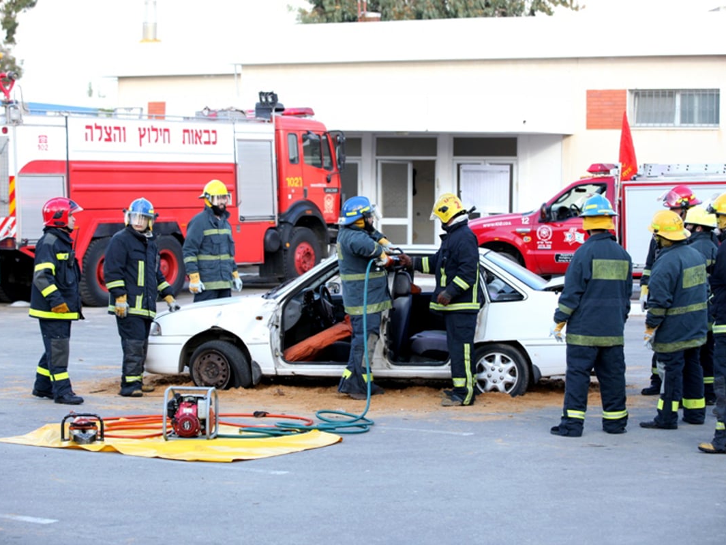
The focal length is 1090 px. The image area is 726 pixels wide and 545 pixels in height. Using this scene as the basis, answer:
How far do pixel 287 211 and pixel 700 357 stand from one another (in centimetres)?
1253

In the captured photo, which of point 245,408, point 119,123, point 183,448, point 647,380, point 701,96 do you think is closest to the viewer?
point 183,448

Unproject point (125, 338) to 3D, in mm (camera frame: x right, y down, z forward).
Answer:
(-2217, 616, 10155)

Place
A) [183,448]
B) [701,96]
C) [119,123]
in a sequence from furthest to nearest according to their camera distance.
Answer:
[701,96] > [119,123] > [183,448]

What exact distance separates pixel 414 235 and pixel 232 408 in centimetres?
1834

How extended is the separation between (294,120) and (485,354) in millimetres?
12421

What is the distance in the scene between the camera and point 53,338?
31.6 feet

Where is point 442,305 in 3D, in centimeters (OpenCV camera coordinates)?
(68, 28, 934)

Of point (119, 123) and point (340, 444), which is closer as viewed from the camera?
point (340, 444)

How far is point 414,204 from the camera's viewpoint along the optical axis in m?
27.5

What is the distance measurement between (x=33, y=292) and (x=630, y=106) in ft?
61.2

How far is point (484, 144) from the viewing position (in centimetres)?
2672

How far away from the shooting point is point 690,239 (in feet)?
31.8

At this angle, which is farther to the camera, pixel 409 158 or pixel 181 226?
pixel 409 158

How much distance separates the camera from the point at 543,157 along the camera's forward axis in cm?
2619

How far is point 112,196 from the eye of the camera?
59.5ft

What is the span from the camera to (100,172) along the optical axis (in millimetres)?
17967

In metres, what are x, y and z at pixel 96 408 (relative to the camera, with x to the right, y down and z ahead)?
(-2.33, 1.19, 9.52)

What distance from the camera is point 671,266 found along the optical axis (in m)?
8.56

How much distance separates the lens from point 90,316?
56.5 ft

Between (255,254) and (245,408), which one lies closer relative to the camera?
(245,408)

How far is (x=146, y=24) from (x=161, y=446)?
93.8 ft

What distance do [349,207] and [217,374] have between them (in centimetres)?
203
